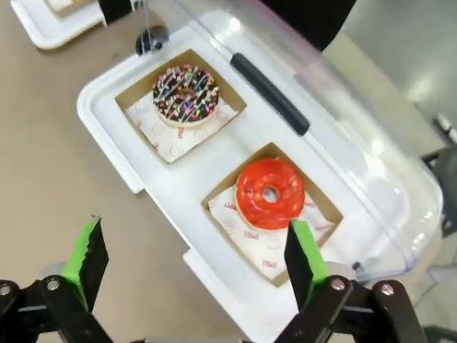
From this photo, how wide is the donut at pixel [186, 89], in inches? 3.5 in.
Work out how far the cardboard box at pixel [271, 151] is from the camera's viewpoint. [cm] 43.6 cm.
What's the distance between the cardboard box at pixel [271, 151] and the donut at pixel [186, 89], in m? 0.143 m.
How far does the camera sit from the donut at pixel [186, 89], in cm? 46.0 cm.
